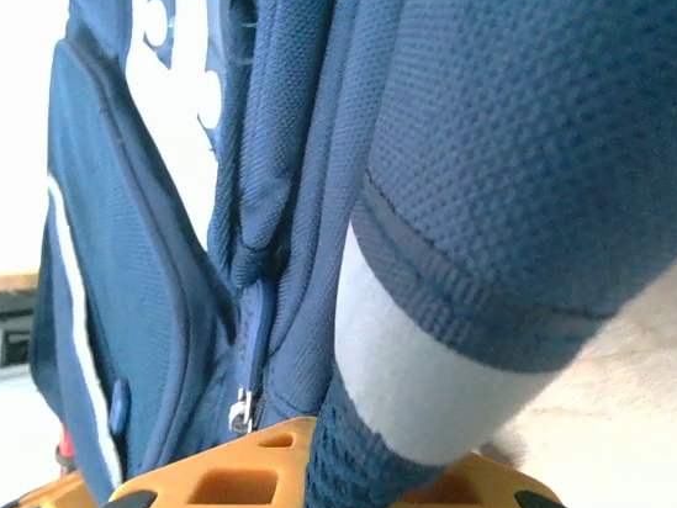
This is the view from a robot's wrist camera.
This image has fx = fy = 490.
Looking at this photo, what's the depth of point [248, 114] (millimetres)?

109 millimetres.

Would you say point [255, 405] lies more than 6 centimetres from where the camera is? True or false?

True.

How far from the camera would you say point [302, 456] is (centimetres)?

7 centimetres.

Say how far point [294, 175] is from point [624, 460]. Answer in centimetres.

10 centimetres.

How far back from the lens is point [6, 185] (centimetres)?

55 centimetres.

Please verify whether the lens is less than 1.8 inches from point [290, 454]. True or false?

False.

